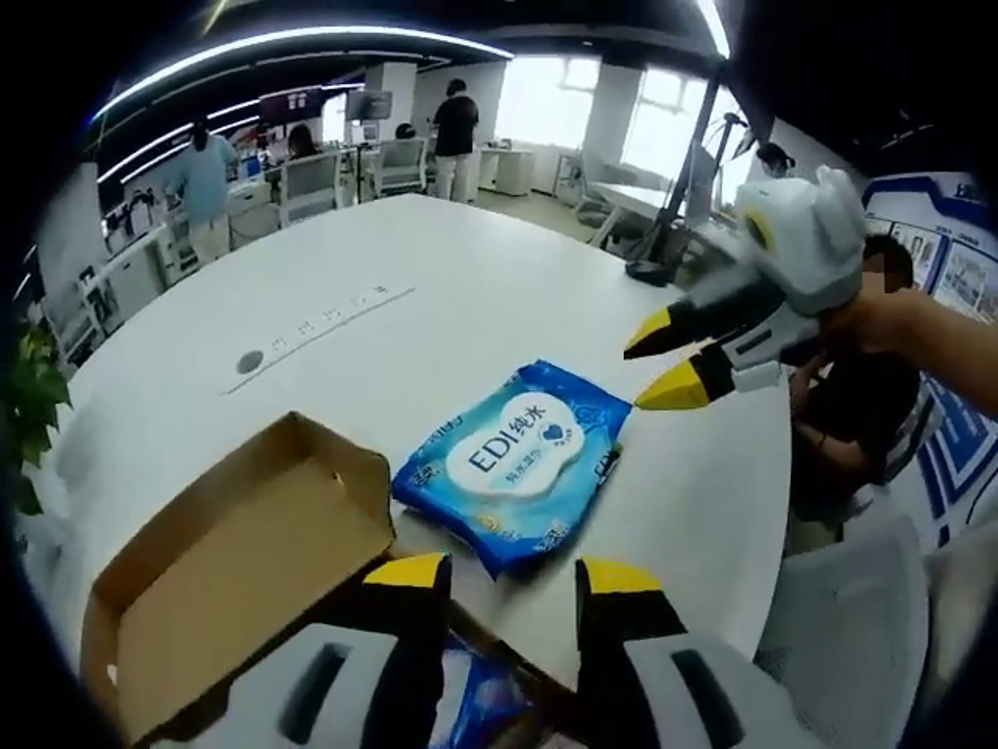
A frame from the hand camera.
[request] If this photo were flipped upside down, would the flush socket strip appear below the blue wipes pack?
[reply] Yes.
[request] Flicking between left and right images of a stereo camera here, which would appear to jump less: the flush socket strip or the blue wipes pack?
[reply] The flush socket strip.
[request] Splitting the image down the middle, would the left piece hold less or more of the flush socket strip than the right piece?
[reply] More.
